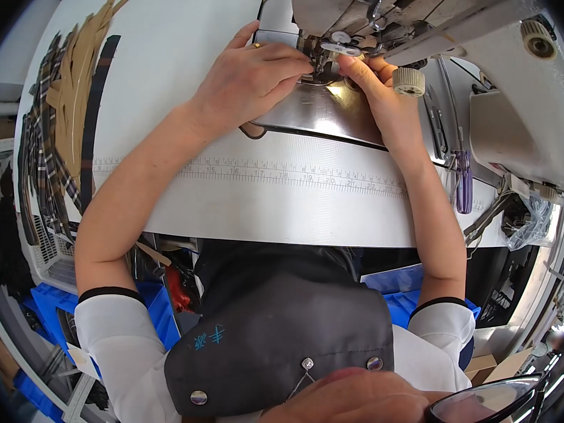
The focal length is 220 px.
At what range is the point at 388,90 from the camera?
149 mm

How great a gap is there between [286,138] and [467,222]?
331 mm

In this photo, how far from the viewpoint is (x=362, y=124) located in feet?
0.713

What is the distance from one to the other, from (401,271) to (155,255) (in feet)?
2.381

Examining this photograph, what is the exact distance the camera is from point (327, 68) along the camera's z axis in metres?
0.193

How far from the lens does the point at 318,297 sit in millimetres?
192

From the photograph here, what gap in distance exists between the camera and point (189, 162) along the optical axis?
20.9 centimetres

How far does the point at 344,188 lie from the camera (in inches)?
9.23

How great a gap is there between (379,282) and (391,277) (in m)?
0.043

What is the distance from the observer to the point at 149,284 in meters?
0.485

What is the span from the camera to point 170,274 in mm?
801

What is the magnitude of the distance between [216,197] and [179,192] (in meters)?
0.043

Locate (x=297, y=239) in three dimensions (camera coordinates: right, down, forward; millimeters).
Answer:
(17, 31, 243)

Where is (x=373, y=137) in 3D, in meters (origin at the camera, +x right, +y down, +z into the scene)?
(0.103, -0.085, 0.223)

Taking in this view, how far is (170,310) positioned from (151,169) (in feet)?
1.746

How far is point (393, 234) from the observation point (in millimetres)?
255

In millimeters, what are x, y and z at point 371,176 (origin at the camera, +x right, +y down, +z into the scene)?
(103, -40, 234)
